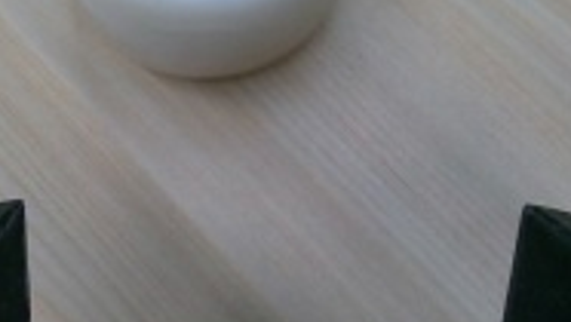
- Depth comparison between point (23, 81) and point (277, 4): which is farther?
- Point (23, 81)
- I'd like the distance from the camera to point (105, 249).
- Around 146 mm
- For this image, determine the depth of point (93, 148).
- Around 152 mm
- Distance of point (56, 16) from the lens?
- Around 159 mm
